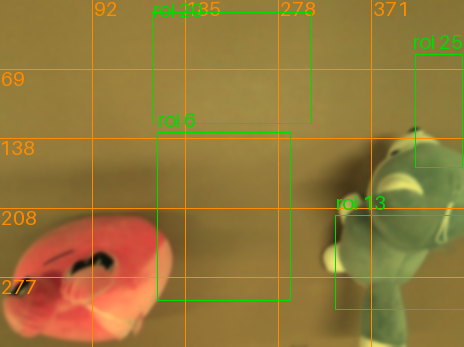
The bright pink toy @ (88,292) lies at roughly 334 mm from the camera.
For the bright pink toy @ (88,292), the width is 163 mm.
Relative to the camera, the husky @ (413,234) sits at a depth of 394 mm.
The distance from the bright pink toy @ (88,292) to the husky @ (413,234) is 328 mm.
